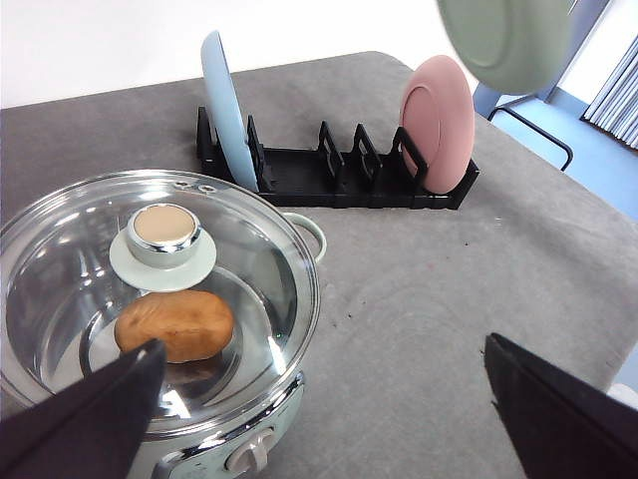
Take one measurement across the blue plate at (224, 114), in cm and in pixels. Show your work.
Actual size ≈ 3.5 cm
Edges: (209, 117), (239, 110)
Size in pixels = sqrt((239 - 209)^2 + (117 - 110)^2) = 31 px
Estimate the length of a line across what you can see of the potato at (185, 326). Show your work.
Actual size ≈ 9.2 cm
Edges: (115, 326), (232, 326)
Size in pixels = 232 - 115 = 117 px
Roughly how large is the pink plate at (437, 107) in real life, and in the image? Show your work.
Actual size ≈ 17.4 cm
Edges: (420, 66), (461, 178)
Size in pixels = sqrt((461 - 420)^2 + (178 - 66)^2) = 119 px
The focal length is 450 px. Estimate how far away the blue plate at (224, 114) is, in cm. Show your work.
Distance from the camera = focal length * actual size / size in pixels = 450 * 3.5 / 31 = 50.8 cm
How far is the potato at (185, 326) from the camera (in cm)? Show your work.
Distance from the camera = focal length * actual size / size in pixels = 450 * 9.2 / 117 = 35.4 cm
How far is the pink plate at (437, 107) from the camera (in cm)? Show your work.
Distance from the camera = focal length * actual size / size in pixels = 450 * 17.4 / 119 = 65.8 cm
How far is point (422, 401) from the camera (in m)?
0.483
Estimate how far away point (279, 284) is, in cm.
42.5
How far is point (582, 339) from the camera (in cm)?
60.8
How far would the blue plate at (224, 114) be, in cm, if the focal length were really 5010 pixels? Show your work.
Distance from the camera = focal length * actual size / size in pixels = 5010 * 3.5 / 31 = 565.6 cm
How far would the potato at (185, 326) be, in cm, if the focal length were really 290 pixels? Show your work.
Distance from the camera = focal length * actual size / size in pixels = 290 * 9.2 / 117 = 22.8 cm
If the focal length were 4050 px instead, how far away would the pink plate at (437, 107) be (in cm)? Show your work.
Distance from the camera = focal length * actual size / size in pixels = 4050 * 17.4 / 119 = 592.2 cm
